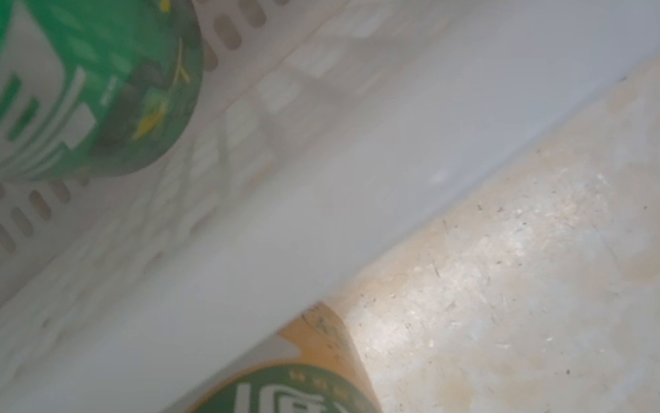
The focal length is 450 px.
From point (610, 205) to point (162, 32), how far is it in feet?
0.486

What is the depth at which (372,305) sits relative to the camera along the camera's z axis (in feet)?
0.539

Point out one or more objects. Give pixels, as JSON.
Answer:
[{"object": "gold band", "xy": [319, 341]}]

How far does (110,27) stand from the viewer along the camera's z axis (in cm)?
6.9

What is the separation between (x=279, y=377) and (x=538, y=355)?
12.5cm

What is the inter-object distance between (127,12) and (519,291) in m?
0.149

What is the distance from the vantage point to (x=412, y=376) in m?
0.170

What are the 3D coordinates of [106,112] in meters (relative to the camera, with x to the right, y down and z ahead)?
(-0.040, -0.016, 0.077)

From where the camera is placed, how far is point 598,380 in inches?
7.02

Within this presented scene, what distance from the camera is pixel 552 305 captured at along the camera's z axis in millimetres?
172

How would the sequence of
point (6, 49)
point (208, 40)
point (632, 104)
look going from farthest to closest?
point (632, 104), point (208, 40), point (6, 49)

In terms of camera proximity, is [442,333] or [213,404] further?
[442,333]

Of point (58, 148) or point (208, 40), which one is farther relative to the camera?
point (208, 40)

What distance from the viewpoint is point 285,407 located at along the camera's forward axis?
2.92 inches

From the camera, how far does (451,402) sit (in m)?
0.174

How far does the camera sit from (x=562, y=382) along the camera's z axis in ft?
0.581

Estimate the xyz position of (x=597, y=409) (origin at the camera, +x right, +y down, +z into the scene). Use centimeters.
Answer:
(9.5, 7.1, 18.0)

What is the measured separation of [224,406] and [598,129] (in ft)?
0.475
